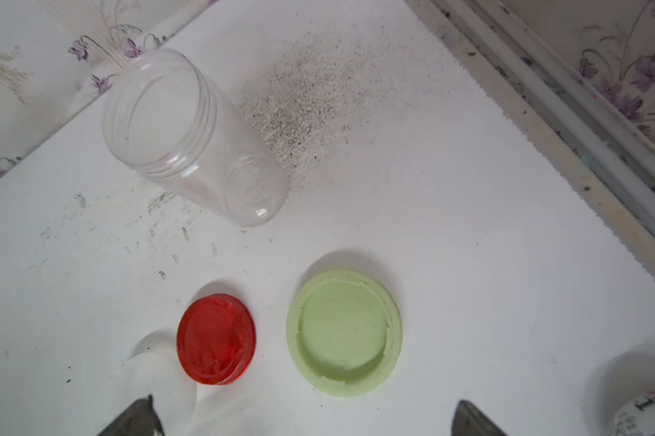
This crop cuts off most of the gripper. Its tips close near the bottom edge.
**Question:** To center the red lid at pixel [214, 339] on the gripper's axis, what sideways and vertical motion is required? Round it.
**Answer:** To center the red lid at pixel [214, 339] on the tool axis, the gripper moves 7 centimeters left and 8 centimeters down.

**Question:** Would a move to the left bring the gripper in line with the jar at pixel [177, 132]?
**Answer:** Yep.

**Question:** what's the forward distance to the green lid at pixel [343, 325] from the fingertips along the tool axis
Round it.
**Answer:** Approximately 11 centimeters.

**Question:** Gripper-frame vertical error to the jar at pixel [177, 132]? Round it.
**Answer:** The gripper's vertical error to the jar at pixel [177, 132], expressed in its own frame, is 6 centimeters up.

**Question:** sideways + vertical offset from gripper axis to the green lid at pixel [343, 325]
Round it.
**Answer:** It's 3 centimeters right and 6 centimeters down in the gripper's frame.

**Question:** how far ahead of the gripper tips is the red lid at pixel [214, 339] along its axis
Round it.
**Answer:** 12 centimeters from the fingertips.

